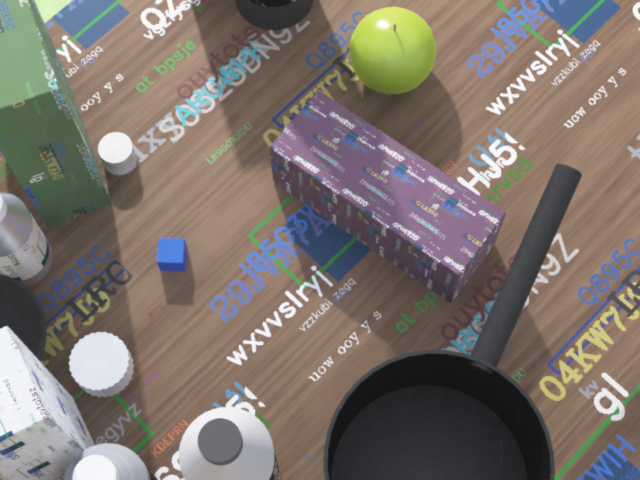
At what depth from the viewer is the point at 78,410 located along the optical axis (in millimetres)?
958

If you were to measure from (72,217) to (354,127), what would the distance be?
10.35 inches

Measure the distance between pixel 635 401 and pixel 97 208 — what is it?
491 millimetres

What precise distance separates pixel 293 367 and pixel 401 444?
0.364ft

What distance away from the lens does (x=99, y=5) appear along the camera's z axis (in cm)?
110.1

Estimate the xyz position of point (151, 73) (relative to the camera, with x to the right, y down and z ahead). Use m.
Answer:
(-0.157, -0.155, 1.074)

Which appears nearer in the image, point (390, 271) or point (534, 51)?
point (390, 271)

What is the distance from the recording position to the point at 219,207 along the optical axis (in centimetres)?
102.6

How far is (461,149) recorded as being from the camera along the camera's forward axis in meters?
1.044

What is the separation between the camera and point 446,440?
945 millimetres

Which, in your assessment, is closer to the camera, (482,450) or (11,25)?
(11,25)

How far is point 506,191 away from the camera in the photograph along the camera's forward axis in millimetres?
1029

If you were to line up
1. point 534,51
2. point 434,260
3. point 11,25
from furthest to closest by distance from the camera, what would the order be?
1. point 534,51
2. point 434,260
3. point 11,25

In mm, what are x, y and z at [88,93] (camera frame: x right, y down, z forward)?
(-214, -135, 1068)

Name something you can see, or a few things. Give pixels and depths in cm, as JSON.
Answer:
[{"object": "cap", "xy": [101, 364], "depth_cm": 94.8}, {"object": "box", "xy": [385, 195], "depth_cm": 94.9}]

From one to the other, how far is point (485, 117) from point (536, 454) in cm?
32.2

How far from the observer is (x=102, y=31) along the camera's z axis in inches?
42.95

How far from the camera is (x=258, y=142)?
1.048 metres
